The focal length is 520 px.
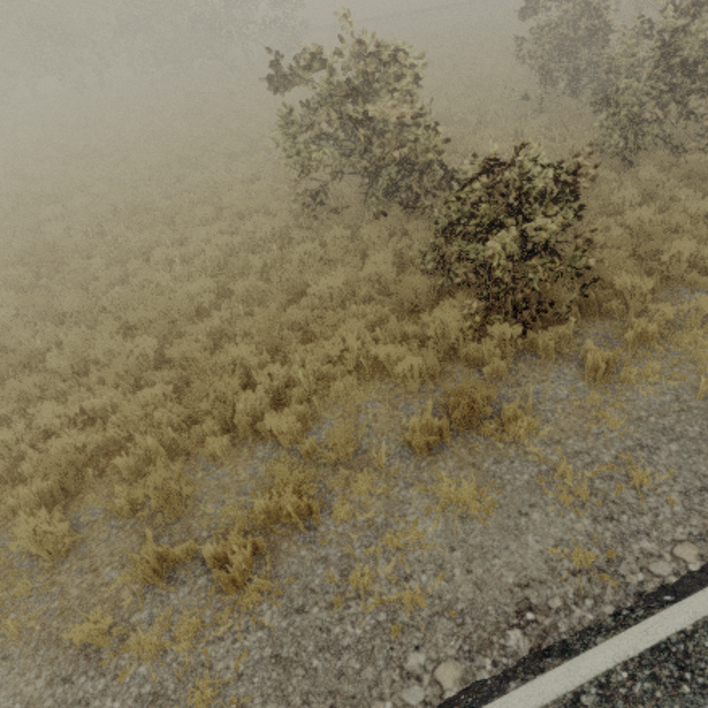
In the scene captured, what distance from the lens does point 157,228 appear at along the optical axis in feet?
39.2

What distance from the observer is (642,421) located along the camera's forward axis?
5729 mm

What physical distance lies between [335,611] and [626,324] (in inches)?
201

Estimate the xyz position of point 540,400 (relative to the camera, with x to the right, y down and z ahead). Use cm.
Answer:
(229, 55, 624)

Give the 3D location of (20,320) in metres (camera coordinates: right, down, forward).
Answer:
(-5.88, -0.63, 9.51)

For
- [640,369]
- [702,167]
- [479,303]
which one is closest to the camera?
[640,369]

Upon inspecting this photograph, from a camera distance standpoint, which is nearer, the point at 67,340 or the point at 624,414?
the point at 624,414

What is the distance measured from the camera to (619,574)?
4504 millimetres

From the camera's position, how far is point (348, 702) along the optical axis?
165 inches

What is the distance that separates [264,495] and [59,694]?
86.8 inches

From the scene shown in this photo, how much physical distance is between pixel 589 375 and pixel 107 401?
650 cm

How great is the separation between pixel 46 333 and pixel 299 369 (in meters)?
4.71

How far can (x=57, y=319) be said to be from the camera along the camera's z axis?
9.89 m

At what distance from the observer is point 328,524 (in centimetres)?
543

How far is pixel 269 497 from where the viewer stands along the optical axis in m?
5.44

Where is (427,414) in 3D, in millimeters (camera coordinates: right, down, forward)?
(837, 659, 5789)

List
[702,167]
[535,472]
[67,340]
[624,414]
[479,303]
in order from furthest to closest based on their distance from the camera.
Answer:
[702,167] > [67,340] > [479,303] > [624,414] > [535,472]

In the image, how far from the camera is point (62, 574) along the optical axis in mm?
5535

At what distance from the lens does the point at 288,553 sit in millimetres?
5257

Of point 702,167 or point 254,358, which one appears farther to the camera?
point 702,167

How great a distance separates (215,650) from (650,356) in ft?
19.2

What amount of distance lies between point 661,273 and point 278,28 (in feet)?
87.8

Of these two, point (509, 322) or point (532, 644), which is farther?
point (509, 322)
